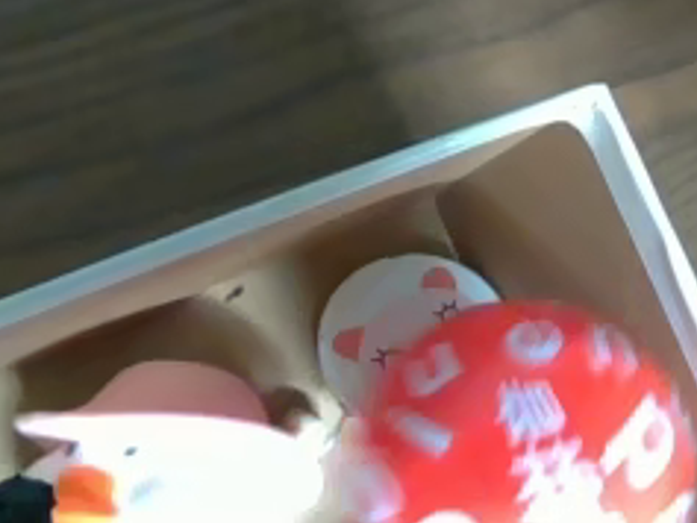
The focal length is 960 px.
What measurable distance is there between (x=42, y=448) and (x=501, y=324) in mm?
121

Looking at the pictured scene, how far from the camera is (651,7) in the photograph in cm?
29.8

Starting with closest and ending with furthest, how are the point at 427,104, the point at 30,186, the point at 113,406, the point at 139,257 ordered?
the point at 139,257 < the point at 113,406 < the point at 30,186 < the point at 427,104

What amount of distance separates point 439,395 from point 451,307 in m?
0.073

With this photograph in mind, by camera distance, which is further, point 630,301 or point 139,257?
point 630,301

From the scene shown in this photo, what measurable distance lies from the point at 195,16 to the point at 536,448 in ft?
0.520

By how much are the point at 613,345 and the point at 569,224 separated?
32 millimetres

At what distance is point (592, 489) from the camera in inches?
6.53

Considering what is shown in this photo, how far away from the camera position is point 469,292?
9.79 inches

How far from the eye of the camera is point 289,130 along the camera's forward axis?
26.6 cm

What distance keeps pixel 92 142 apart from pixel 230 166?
0.036 meters

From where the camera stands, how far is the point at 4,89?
0.250 meters

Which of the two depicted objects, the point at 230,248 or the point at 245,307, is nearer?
the point at 230,248

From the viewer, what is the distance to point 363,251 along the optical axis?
0.862 feet

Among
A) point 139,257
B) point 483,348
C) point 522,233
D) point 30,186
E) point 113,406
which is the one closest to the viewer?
point 139,257

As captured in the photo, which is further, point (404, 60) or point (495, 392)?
point (404, 60)

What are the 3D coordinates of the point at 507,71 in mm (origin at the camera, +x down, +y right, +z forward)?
(-58, 48, 283)

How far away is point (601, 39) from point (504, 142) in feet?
0.414

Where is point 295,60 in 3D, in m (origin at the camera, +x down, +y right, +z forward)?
(-0.057, -0.014, 0.269)

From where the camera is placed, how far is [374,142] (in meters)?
0.271

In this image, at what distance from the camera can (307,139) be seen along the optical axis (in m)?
0.267

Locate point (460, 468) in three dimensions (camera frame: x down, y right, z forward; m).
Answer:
(0.036, 0.020, 0.168)

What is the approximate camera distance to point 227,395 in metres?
0.210
